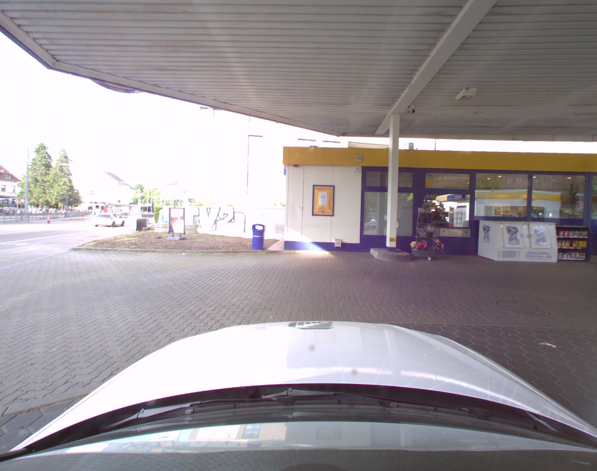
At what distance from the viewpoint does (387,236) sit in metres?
8.58

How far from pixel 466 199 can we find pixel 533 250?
7.83 ft

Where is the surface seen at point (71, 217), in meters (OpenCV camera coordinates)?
(-36.38, -2.92, 44.70)

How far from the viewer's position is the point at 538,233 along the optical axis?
8.03 metres

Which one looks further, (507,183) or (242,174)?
(242,174)

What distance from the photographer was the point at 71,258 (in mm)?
9917

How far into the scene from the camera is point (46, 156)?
65528 mm

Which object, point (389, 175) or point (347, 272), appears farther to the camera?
point (389, 175)

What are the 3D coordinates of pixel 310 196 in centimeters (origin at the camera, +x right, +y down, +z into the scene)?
(41, -134, 929)

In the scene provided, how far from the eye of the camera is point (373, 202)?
364 inches

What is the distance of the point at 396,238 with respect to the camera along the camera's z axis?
864 cm

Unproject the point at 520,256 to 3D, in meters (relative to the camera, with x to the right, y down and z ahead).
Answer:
(6.74, 0.63, 8.09)

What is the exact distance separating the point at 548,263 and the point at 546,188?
301 inches

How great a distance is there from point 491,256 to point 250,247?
8026 mm

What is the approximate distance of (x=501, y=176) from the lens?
9.83m

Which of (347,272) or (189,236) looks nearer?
(347,272)

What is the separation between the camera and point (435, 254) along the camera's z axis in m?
8.03

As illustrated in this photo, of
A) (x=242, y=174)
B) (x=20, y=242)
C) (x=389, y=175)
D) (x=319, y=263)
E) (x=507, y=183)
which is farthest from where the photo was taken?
(x=242, y=174)

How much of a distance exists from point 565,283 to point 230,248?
9.48 metres

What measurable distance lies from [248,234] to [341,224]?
25.4ft

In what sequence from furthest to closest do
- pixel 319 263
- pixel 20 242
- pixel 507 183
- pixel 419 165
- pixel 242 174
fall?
1. pixel 242 174
2. pixel 20 242
3. pixel 507 183
4. pixel 419 165
5. pixel 319 263

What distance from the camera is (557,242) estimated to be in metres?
8.44

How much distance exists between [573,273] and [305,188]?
761 centimetres
